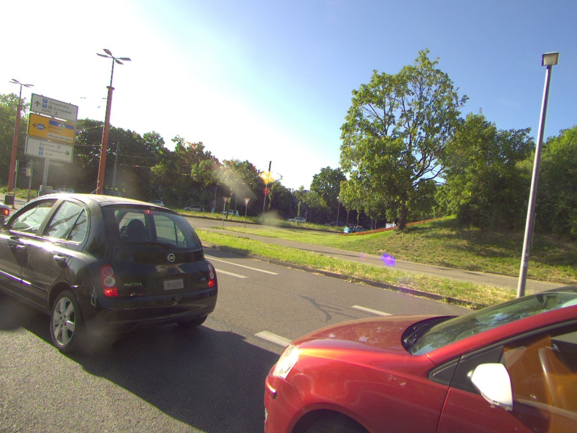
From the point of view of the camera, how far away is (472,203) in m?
21.3

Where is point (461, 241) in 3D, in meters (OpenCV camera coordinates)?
(9.62, 1.33, 19.12)

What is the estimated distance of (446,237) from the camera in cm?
2012

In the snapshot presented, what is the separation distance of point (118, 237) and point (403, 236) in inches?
839

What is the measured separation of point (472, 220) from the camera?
21256 mm

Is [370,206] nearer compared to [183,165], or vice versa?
[370,206]

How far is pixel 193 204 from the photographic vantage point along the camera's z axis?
75099 mm

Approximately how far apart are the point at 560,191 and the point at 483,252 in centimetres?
556

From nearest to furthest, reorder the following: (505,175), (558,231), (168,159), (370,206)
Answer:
(558,231)
(505,175)
(370,206)
(168,159)

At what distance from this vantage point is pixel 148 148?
73.3m

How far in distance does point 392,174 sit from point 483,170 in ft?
16.7

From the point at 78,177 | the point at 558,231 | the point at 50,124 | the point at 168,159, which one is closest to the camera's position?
the point at 558,231

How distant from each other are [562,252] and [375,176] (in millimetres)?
10178

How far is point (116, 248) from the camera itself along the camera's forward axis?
3.72 m

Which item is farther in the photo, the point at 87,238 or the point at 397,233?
the point at 397,233

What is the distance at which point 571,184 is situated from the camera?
17859mm

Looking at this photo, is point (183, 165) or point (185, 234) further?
point (183, 165)

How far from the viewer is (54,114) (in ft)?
69.6

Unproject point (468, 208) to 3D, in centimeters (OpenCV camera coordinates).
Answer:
(1133, -51, 2159)

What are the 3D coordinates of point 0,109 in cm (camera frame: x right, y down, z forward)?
(-5356, -1920, 7080)

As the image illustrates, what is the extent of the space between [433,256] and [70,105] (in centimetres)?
2198

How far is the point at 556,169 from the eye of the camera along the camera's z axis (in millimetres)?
18053

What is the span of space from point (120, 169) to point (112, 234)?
67.4m
